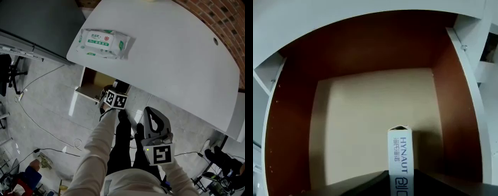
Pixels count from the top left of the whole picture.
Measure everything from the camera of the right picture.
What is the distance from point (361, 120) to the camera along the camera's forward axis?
19.9 cm

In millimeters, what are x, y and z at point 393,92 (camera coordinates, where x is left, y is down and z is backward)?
(-35, -12, -207)

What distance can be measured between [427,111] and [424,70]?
93 mm

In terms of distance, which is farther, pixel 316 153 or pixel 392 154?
pixel 316 153

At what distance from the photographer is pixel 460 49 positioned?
101 millimetres

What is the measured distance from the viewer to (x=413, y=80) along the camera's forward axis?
0.682 feet

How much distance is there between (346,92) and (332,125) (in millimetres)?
77

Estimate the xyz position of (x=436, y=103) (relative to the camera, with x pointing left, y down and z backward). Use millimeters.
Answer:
(-112, 8, -175)

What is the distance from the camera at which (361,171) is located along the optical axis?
0.160m

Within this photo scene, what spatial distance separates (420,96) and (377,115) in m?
0.089

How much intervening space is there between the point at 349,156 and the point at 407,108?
0.136 metres

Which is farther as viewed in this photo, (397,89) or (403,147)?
(397,89)

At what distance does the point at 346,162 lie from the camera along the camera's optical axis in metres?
0.174

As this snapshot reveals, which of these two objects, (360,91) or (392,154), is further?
(360,91)

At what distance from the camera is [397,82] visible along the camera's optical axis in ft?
0.703

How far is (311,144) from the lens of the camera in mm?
210

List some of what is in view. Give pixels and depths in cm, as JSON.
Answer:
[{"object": "small box", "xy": [400, 188], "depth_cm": 7.0}, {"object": "drawer", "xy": [375, 118], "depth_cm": 19.4}]

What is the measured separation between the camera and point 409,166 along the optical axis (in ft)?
0.249
